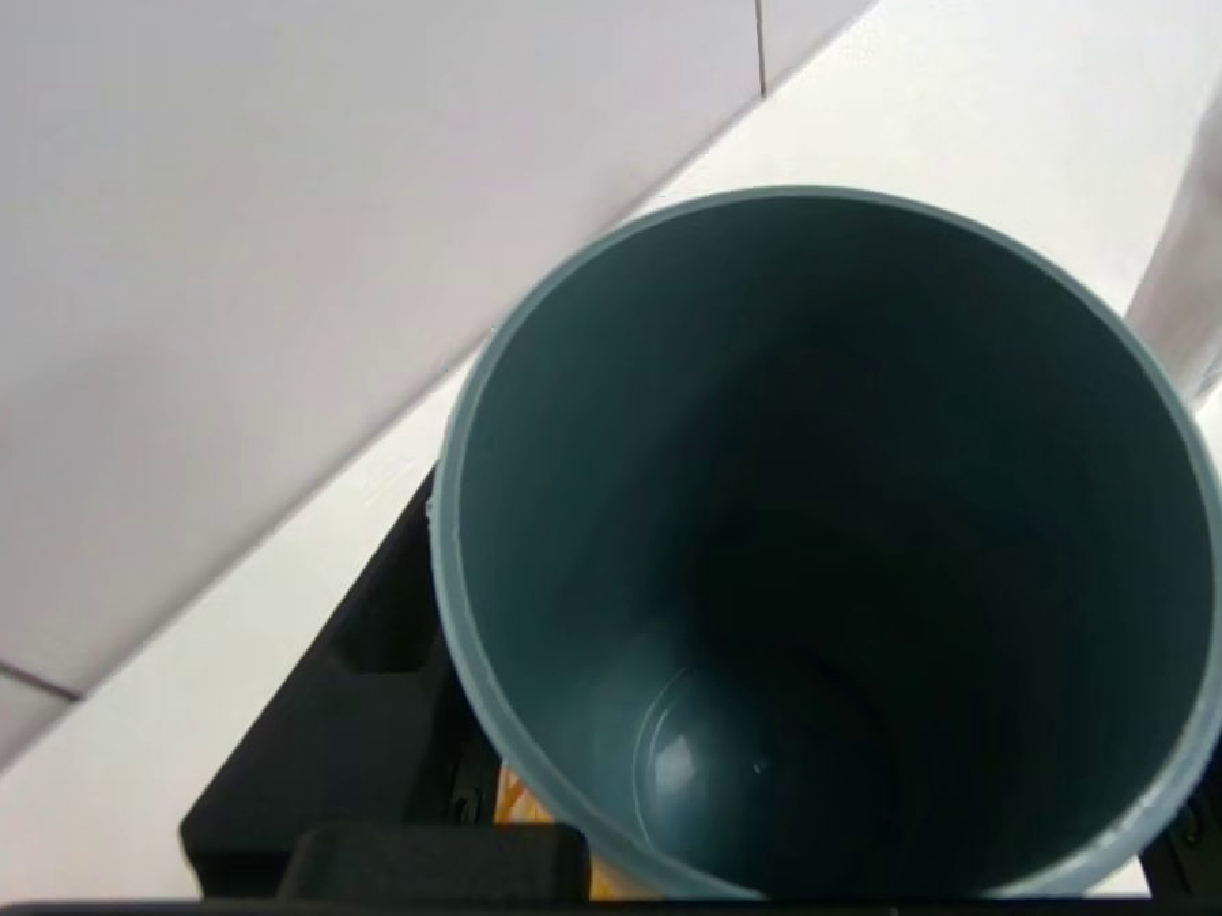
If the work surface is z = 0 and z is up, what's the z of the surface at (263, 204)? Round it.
~12 cm
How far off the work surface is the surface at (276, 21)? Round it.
~16 cm
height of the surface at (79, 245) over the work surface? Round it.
~14 cm
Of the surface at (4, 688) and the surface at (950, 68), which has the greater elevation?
the surface at (4, 688)
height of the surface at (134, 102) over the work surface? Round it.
~16 cm
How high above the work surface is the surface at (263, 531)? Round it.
~0 cm
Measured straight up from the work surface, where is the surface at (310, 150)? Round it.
~12 cm
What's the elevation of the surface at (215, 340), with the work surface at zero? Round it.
~9 cm
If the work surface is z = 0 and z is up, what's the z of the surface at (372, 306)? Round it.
~5 cm
